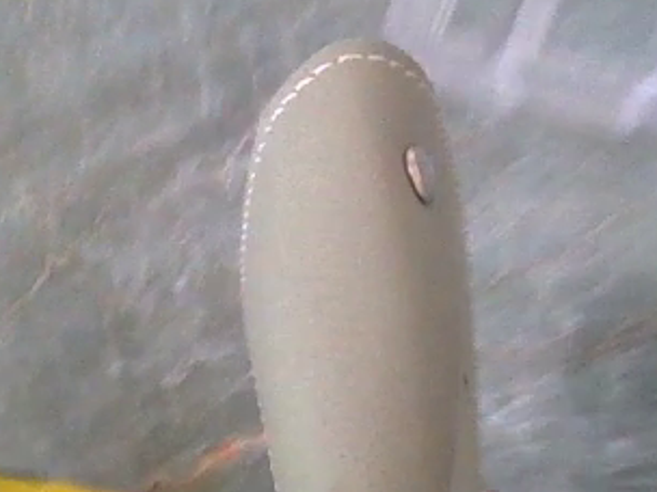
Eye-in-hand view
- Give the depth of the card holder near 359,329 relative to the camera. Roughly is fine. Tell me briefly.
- From the lens, the card holder near 359,329 is about 80 millimetres away.
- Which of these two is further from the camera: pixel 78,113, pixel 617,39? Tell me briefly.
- Between pixel 617,39 and pixel 78,113, the one that lies farther from the camera is pixel 78,113.
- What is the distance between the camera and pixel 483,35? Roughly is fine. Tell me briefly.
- The distance from the camera to pixel 483,35 is 226 millimetres.
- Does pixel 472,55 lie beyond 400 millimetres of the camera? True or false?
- False.
